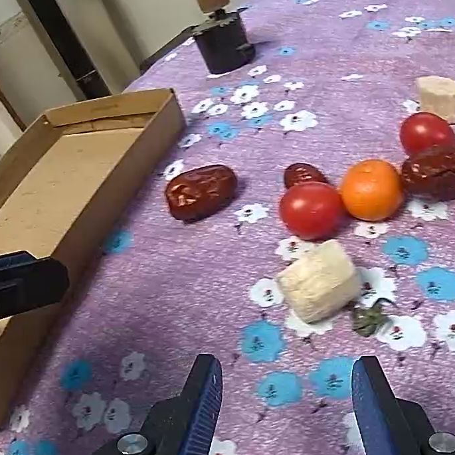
From the camera's view, which side of the orange fruit at pixel (370, 188) should you push, left or right, to slide it away from the wrinkled brown-red date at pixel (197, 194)?
left
If the orange fruit at pixel (370, 188) and the wrinkled brown-red date were packed in a box in reverse order from how the photo shows them, which side would the wrinkled brown-red date be on, right or left?
right
